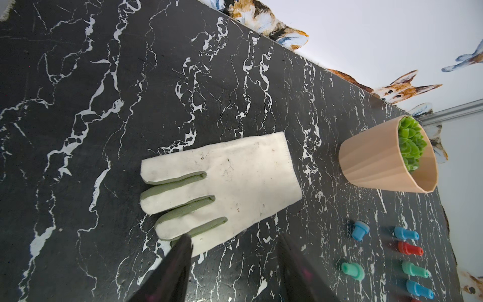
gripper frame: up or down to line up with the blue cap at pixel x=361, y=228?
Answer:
down
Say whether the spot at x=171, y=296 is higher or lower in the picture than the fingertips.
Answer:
lower
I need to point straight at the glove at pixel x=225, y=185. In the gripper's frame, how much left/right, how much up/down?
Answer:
left: 1.7 cm, then down: 7.9 cm
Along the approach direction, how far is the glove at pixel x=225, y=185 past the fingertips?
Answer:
14.7 cm
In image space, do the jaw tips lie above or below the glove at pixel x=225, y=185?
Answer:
below
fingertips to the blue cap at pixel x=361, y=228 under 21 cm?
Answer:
nope
